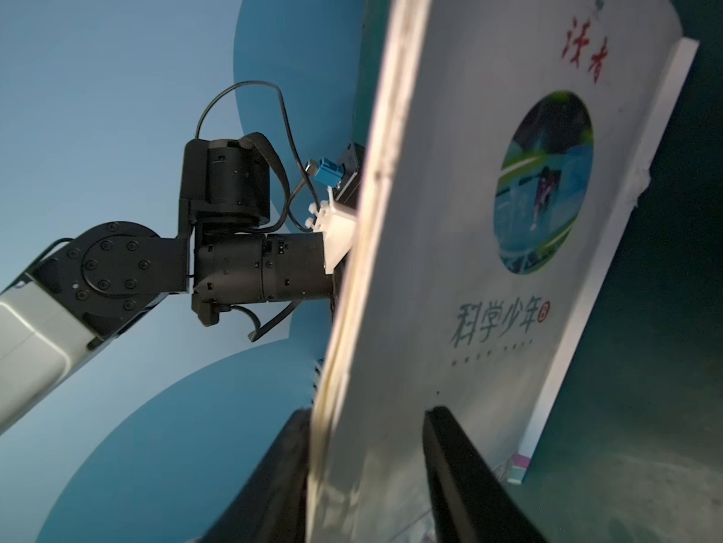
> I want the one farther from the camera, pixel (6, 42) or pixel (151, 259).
Pixel (6, 42).
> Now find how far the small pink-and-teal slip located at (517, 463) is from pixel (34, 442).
Roughly 630 millimetres.
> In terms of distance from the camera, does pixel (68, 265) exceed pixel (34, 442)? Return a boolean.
False
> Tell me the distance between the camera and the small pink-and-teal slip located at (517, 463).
Roughly 214 millimetres.
